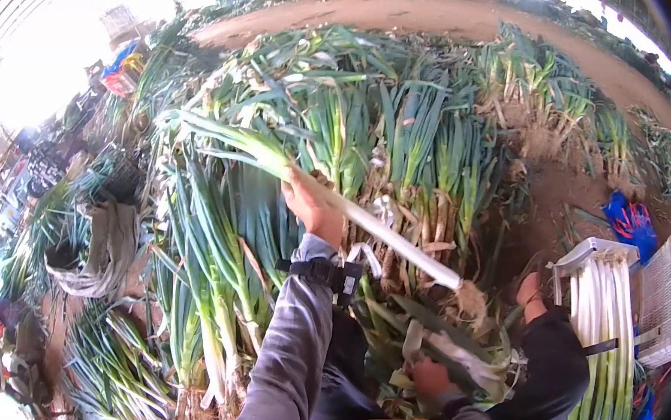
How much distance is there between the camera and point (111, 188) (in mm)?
1161

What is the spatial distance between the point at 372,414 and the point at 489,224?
30.80 inches

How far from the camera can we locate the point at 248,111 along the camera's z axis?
3.508 feet

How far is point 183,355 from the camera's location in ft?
2.13

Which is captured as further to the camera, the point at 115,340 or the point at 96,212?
the point at 96,212

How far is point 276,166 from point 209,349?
0.60 metres

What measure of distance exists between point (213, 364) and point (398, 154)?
969 millimetres

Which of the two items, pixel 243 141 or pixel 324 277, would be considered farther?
pixel 243 141

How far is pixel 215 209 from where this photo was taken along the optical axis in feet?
2.63

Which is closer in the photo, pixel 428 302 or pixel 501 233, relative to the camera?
pixel 428 302

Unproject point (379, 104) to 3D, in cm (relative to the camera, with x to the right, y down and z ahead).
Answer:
(21.4, -49.5, 117.0)

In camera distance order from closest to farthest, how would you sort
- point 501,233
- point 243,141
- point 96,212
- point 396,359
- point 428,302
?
1. point 243,141
2. point 396,359
3. point 428,302
4. point 501,233
5. point 96,212

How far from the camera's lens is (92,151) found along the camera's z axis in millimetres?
1950

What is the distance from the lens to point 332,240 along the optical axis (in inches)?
16.07

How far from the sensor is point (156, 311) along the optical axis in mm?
913

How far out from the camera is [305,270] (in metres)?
0.38

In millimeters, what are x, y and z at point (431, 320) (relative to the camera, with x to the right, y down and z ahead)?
(285, 314, 685)

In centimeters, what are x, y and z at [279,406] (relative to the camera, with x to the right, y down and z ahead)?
(-5.9, 23.1, 24.1)

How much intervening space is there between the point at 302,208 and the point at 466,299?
0.32m

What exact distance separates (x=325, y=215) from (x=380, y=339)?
474 mm

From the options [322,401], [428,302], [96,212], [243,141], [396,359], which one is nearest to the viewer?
[322,401]

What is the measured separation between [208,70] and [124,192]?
112.9cm

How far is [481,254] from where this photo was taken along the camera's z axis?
80.3 cm
